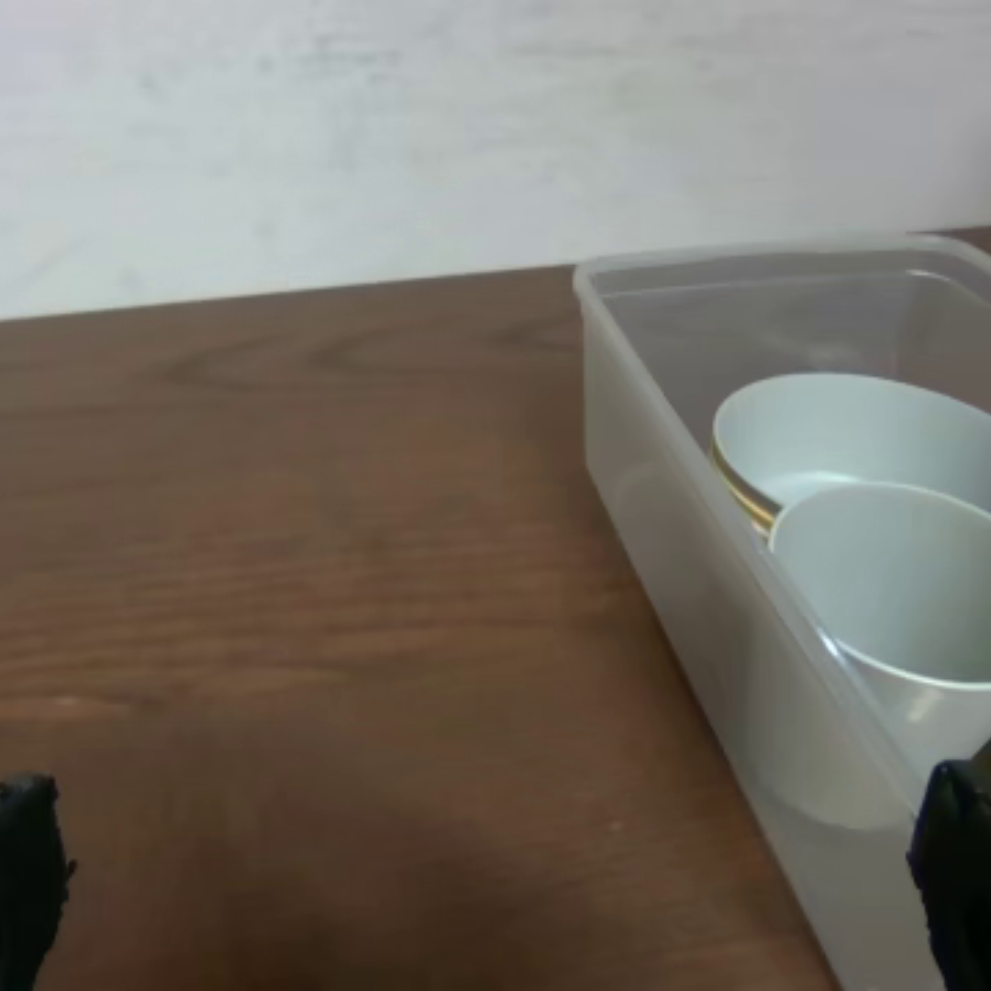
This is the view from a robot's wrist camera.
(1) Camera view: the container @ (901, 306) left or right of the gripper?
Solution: right
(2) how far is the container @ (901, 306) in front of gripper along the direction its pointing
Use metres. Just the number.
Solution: 0.335
